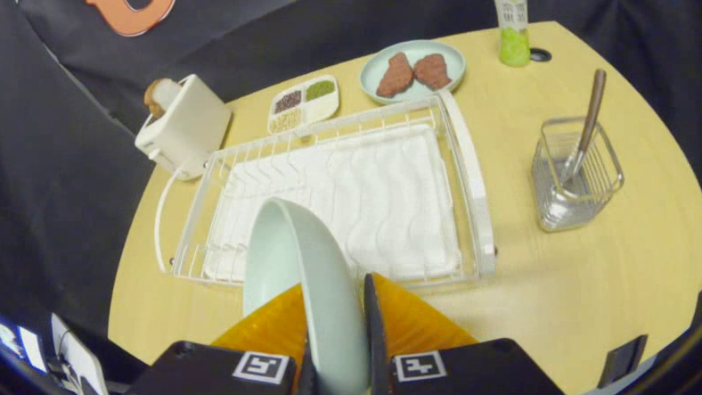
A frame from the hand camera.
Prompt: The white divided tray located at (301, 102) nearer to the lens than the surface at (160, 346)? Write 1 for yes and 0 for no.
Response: 0

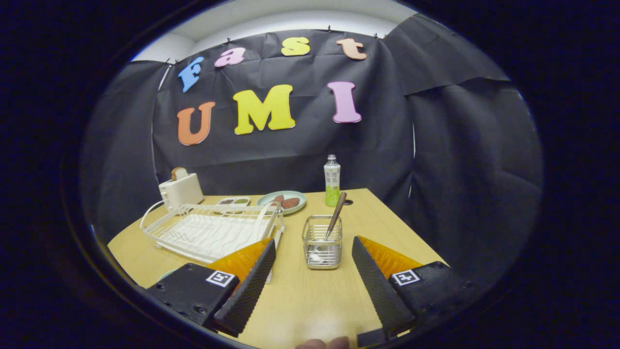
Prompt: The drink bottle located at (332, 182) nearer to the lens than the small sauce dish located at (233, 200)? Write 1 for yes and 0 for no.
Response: 1

